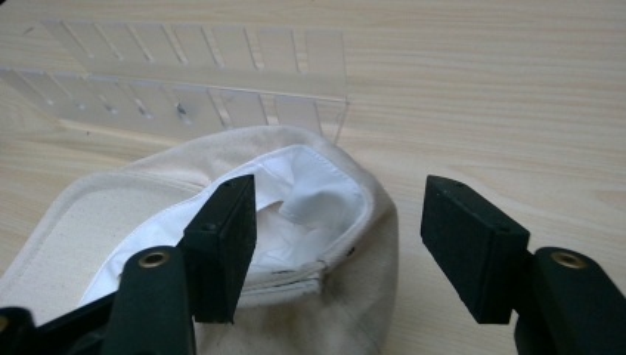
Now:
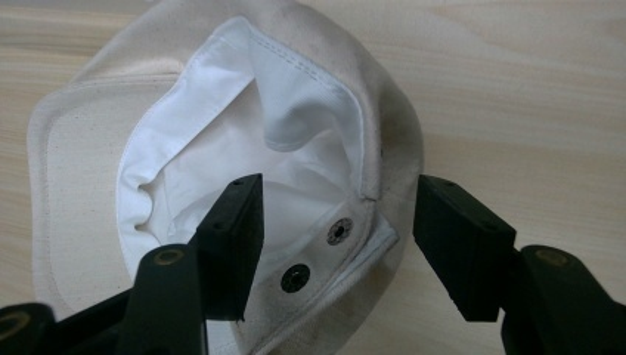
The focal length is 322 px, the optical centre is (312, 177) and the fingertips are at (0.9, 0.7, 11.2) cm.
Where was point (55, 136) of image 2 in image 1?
[77, 207]
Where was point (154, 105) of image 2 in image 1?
[172, 206]
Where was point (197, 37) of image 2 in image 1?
[234, 162]
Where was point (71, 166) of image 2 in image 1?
[72, 237]
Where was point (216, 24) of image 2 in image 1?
[261, 153]
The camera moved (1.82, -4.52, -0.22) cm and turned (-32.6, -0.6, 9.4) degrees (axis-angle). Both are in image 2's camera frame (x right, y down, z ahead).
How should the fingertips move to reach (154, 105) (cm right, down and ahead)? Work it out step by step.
In image 1: (172, 206)
Lens distortion: small
Without the rotation = (172, 206) rotated by (32.6, 0.6, -9.4) degrees = (154, 37)
Disparity in y = 37 − 105 = -68 px
Pixels from centre = 37 − 177 = -140 px
Depth = (focal length × move down − pixels from centre × move ahead) ÷ disparity = (322 × (-4.52) − (-140) × (-0.22)) ÷ (-68) = (-1455.44 − 30.8) ÷ (-68) = -1486.24 ÷ (-68) = 21.9 cm
Right of the camera = (x − centre x) × depth ÷ focal length = (154 − 312) × 21.9 ÷ 322 = -10.7 cm
Down from the camera = (y − centre y) × depth ÷ focal length = (105 − 177) × 21.9 ÷ 322 = -4.9 cm
From the fingertips = (right, down, depth) − fingertips = (-10.7, -4.9, 21.9) − (0.9, 0.7, 11.2) = (-11.6, -5.6, 10.7) cm
Would closing now pinch that exact spot? no
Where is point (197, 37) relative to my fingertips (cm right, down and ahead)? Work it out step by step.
In image 1: (234, 162)
Lens distortion: small
Without the rotation = (234, 162) rotated by (32.6, 0.6, -9.4) degrees = (203, -32)
Disparity in y = -32 − 37 = -69 px
Pixels from centre = -32 − 177 = -209 px
Depth = (focal length × move down − pixels from centre × move ahead) ÷ disparity = (322 × (-4.52) − (-209) × (-0.22)) ÷ (-69) = (-1455.44 − 45.98) ÷ (-69) = -1501.42 ÷ (-69) = 21.8 cm
Right of the camera = (x − centre x) × depth ÷ focal length = (197 − 312) × 21.8 ÷ 322 = -7.8 cm
Down from the camera = (y − centre y) × depth ÷ focal length = (37 − 177) × 21.8 ÷ 322 = -9.5 cm
From the fingertips = (right, down, depth) − fingertips = (-7.8, -9.5, 21.8) − (0.9, 0.7, 11.2) = (-8.7, -10.2, 10.6) cm
Would closing now pinch that exact spot? no
